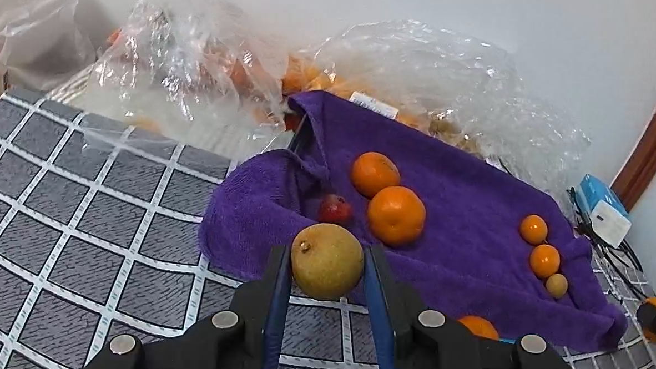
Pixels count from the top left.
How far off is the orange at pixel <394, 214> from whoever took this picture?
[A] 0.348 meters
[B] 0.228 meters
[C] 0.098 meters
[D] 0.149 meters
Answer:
B
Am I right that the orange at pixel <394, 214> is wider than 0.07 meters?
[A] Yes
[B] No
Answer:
B
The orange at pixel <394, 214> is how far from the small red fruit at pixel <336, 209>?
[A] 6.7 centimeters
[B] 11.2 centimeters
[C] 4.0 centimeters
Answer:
C
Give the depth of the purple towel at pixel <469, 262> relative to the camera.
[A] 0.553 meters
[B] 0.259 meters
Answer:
B
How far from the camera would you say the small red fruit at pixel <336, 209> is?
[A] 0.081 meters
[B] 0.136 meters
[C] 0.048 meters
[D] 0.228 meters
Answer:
D
